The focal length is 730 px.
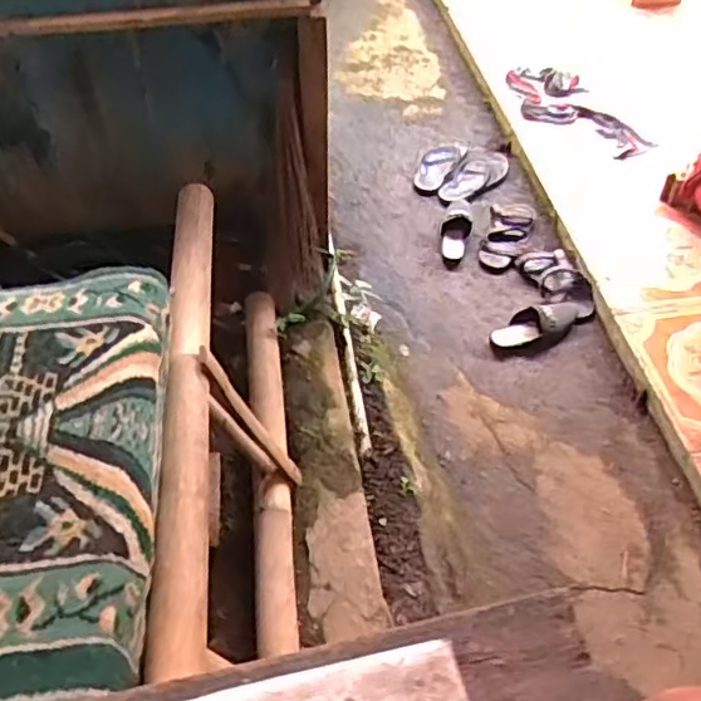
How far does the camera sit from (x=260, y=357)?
1.518 metres

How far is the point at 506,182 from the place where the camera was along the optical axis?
2.156 metres

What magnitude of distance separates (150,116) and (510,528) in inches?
44.22

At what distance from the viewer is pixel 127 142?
61.65 inches

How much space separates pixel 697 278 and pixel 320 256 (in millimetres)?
962

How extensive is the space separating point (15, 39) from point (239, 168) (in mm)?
504

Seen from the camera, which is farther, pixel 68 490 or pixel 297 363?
pixel 297 363

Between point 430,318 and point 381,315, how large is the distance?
13.3 centimetres

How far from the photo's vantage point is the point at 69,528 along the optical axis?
0.792m

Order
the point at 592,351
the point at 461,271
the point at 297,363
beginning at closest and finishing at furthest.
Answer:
the point at 297,363 < the point at 592,351 < the point at 461,271

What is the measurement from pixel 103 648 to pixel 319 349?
0.936 m

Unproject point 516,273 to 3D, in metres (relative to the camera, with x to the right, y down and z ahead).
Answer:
(0.436, -0.203, 1.920)

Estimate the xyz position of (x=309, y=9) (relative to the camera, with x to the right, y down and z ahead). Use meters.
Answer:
(-0.074, -0.619, 1.329)

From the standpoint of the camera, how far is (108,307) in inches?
39.39

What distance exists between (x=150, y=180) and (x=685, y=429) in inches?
50.97

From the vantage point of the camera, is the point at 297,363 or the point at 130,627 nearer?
the point at 130,627

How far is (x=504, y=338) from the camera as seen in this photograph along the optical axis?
5.780ft

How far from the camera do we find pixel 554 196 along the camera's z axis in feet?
6.980

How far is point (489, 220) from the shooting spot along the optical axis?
6.696ft

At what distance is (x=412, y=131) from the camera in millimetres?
2303

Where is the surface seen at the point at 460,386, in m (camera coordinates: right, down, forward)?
(0.252, 0.082, 1.678)

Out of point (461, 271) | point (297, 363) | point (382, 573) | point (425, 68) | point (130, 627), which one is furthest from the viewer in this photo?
point (425, 68)

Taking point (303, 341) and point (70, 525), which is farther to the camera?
point (303, 341)
